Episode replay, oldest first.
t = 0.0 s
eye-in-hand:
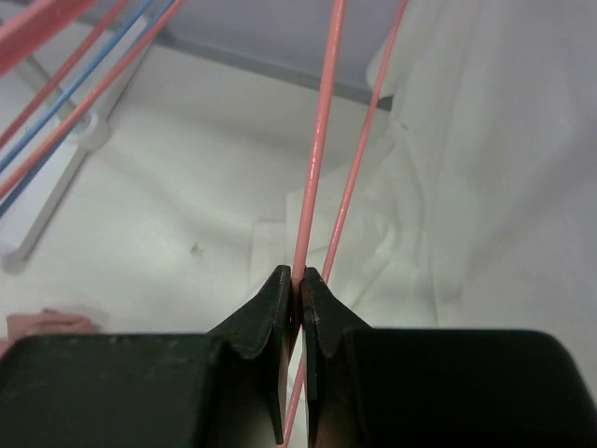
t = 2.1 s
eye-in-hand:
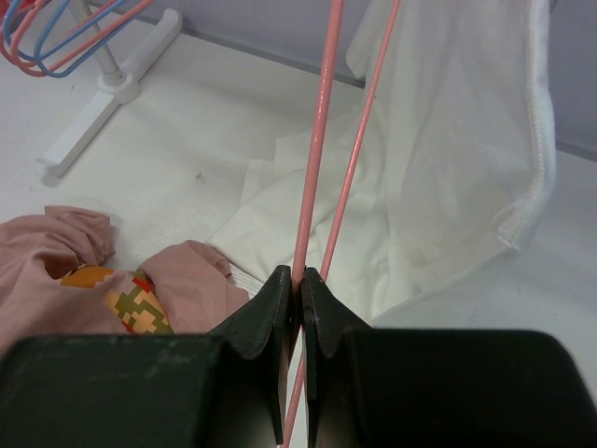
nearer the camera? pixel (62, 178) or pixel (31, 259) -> Pixel (31, 259), by the look of it.
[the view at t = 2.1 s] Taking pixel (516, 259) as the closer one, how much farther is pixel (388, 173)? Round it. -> by 27 cm
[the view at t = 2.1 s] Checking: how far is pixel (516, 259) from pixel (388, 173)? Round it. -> My estimate is 28 cm.
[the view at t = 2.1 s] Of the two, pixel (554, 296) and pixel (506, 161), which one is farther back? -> Pixel (554, 296) is further.
